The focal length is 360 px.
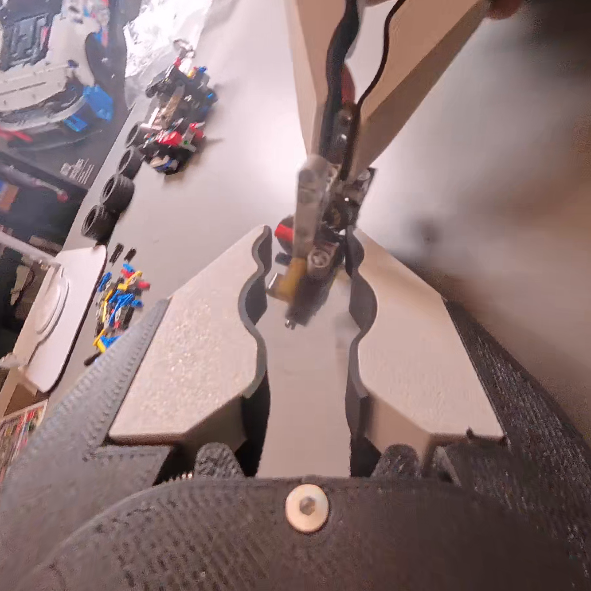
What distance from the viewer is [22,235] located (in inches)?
55.39

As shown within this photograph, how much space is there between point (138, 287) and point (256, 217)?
153 millimetres

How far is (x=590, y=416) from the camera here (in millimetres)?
107

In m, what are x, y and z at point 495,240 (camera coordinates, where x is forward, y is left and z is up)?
(0.138, -0.080, 0.023)

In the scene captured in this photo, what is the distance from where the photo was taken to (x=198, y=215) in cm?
30.8

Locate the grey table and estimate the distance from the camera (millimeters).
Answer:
[207,206], 302 millimeters

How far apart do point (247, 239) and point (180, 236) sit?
8.54 inches

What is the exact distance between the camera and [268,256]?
0.129 m

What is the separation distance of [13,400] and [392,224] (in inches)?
21.15

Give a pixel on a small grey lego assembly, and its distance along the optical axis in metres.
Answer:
(315, 206), 0.108 metres

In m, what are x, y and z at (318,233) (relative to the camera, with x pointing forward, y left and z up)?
(0.121, -0.008, 0.023)

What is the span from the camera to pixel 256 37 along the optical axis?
34.2 centimetres

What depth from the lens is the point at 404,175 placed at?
176mm

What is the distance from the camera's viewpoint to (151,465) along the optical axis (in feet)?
0.206

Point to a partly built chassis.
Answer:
(175, 119)

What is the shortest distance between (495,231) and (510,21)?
112mm

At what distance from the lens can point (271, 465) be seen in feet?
0.596
